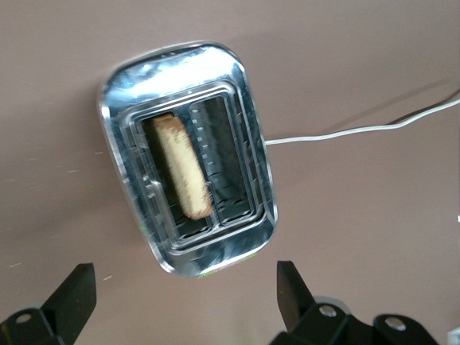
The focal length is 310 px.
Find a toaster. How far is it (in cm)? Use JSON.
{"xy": [181, 63], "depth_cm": 29.3}
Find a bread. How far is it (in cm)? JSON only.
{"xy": [181, 167], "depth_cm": 30.6}
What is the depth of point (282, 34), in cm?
49.5
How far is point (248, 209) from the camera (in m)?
0.355
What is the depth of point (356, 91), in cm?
55.1
